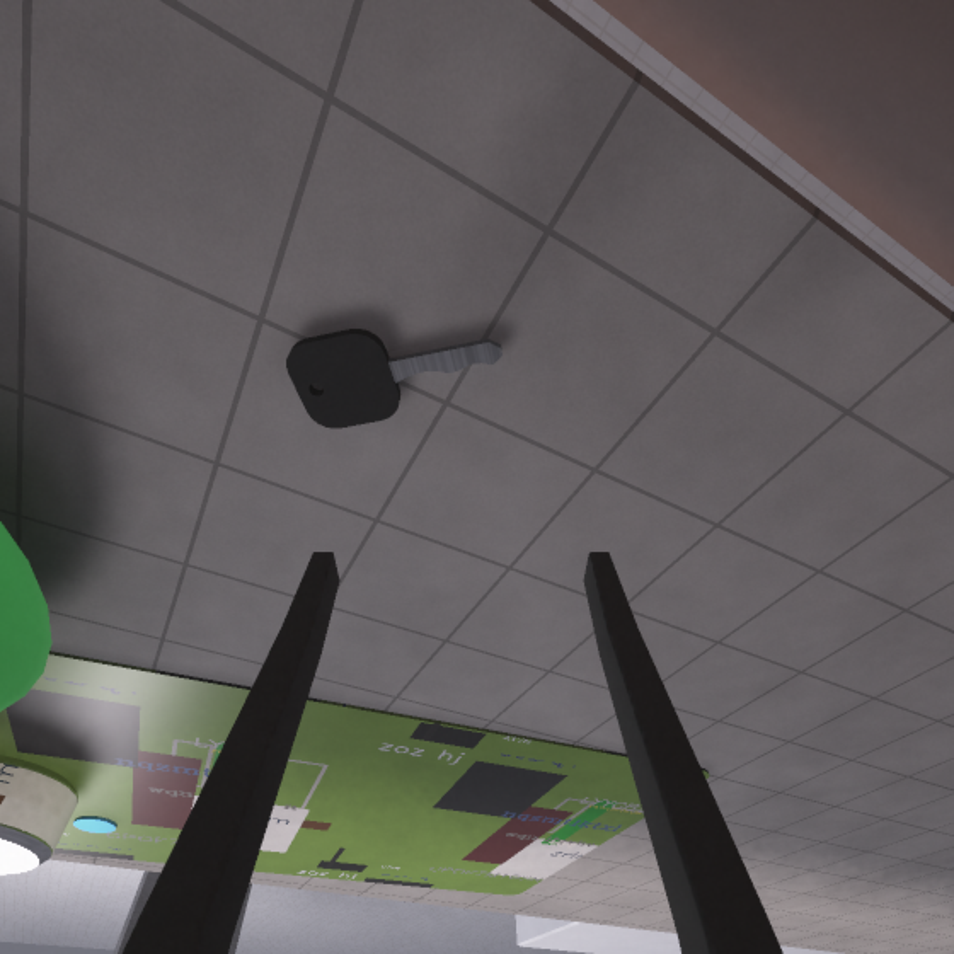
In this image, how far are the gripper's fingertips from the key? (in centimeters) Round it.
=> Approximately 6 centimeters.
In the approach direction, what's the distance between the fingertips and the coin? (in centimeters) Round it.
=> Approximately 4 centimeters.
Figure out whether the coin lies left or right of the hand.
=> Left.
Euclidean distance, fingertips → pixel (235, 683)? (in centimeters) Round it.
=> Approximately 17 centimeters.
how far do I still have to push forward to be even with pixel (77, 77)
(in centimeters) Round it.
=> Approximately 4 centimeters.
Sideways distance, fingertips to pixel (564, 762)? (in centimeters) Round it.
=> 5 centimeters right.
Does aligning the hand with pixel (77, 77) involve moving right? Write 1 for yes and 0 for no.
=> 0
